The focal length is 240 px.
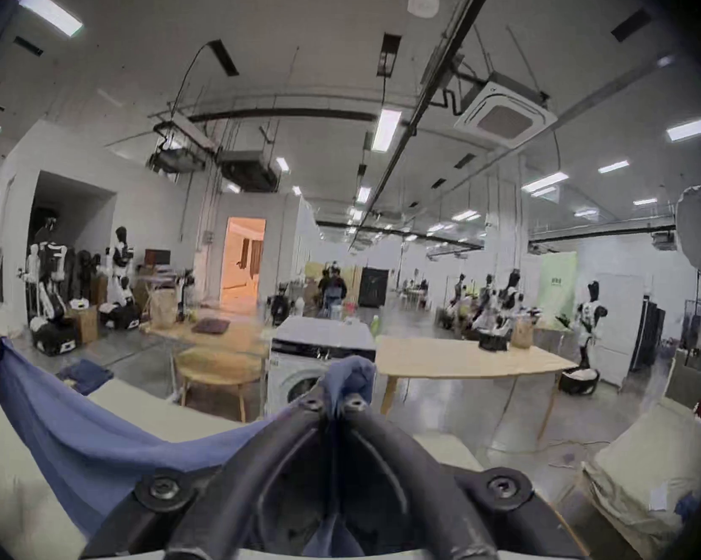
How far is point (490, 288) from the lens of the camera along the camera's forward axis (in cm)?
460.3

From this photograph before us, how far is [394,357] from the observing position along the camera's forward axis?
145.0 cm

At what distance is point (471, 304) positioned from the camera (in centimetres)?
588.6

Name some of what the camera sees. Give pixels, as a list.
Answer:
- cloth [101, 438]

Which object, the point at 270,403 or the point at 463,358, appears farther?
the point at 463,358

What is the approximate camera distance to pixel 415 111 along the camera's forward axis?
295.7 centimetres

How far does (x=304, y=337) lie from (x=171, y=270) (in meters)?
5.18

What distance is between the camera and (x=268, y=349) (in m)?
1.31

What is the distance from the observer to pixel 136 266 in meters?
3.75

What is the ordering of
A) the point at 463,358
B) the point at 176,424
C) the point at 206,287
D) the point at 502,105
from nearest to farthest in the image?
1. the point at 176,424
2. the point at 463,358
3. the point at 502,105
4. the point at 206,287

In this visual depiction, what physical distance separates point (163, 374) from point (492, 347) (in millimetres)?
3109

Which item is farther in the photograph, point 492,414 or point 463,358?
point 492,414

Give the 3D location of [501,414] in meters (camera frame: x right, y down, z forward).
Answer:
(1.594, 1.363, 1.934)

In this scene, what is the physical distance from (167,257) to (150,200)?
140.2 centimetres

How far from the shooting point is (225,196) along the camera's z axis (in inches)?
224.98

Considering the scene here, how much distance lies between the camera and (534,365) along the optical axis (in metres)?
1.38

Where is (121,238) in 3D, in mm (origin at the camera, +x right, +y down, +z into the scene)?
(-3379, -652, 2455)

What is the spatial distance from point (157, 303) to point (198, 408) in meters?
0.92
